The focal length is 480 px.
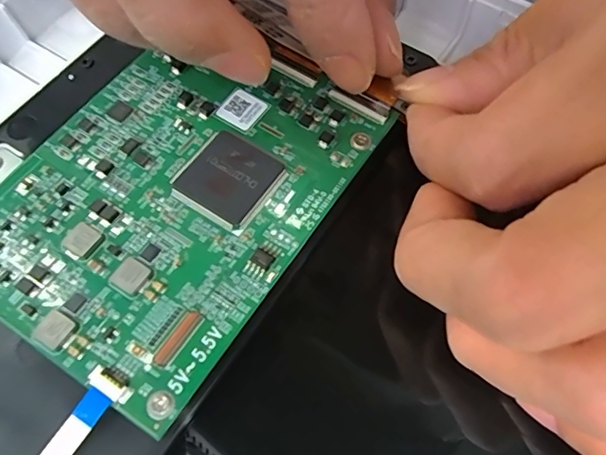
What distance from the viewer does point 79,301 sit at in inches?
4.20

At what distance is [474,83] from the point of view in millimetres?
108

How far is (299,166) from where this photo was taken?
0.119 meters

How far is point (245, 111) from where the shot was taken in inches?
5.02

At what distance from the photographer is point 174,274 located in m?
0.108

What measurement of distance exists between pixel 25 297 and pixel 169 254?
0.101 ft

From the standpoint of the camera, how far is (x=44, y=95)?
13.9cm

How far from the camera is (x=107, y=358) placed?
3.99 inches

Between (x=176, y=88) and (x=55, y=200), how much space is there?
0.136 feet

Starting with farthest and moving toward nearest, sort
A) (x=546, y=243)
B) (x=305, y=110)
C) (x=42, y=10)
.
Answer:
(x=42, y=10) → (x=305, y=110) → (x=546, y=243)

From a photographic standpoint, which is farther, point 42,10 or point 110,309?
point 42,10

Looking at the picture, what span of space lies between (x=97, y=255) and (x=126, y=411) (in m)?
0.035

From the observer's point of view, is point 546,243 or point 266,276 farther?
point 266,276

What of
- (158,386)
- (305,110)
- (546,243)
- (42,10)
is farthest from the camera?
(42,10)

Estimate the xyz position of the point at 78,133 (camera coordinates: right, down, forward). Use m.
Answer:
(-0.056, -0.023, 0.126)

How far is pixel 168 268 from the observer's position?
0.109m

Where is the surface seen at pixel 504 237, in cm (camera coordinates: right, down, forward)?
(3.0, 0.2, 6.8)

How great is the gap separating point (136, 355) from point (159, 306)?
0.011 metres

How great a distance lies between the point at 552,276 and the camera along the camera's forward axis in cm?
6.1

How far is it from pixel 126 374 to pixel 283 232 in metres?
0.044

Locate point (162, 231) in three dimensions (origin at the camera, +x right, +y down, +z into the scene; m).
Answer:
(-0.032, 0.001, 0.113)

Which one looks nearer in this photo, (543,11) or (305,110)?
(543,11)
